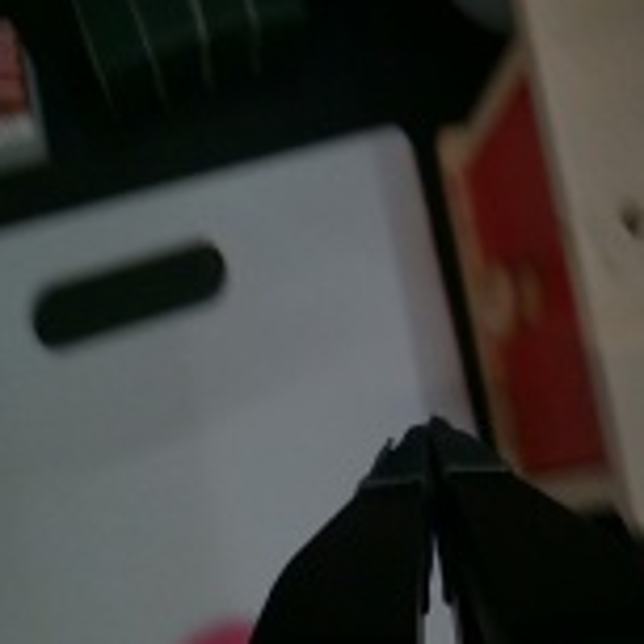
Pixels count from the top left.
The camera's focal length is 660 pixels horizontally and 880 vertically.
### Okay, the white cutting board at <195, 439> versus the spot at pixel <599, 48>: which one's closer to the camera?
The spot at pixel <599, 48>, I think.

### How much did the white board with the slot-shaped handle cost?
Can't tell from the photo

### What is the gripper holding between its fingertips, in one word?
Nothing

### I'm wondering how far the spot at pixel <246, 170> is from the spot at pixel <195, 439>. In cm, please.
Roughly 9.5 centimeters.

### Estimate the camera's range to the spot at <174, 18>. In cm, please.
Its depth is about 27.5 centimeters.

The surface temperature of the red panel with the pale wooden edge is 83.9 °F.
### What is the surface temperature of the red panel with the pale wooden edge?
83.9 °F

### The spot at pixel <536, 275> closer than the spot at pixel <246, 170>? True or false?
True

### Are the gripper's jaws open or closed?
The gripper's jaws are closed, with their tips together.

